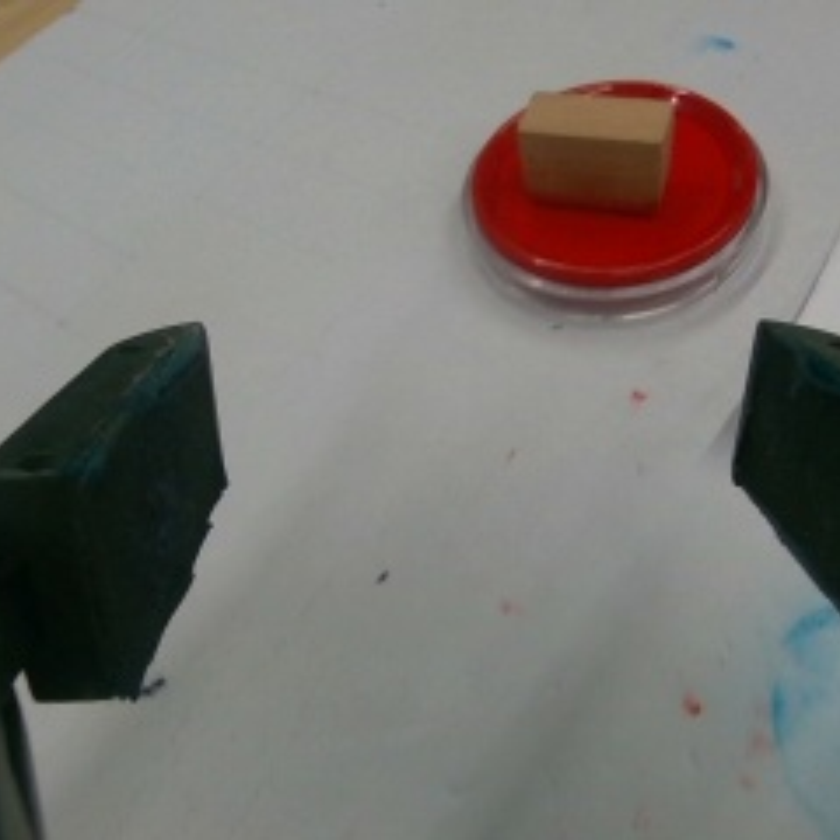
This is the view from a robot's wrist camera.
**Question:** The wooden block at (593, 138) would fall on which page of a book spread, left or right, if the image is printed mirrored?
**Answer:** Left

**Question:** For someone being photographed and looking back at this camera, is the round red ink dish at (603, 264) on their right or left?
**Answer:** Left

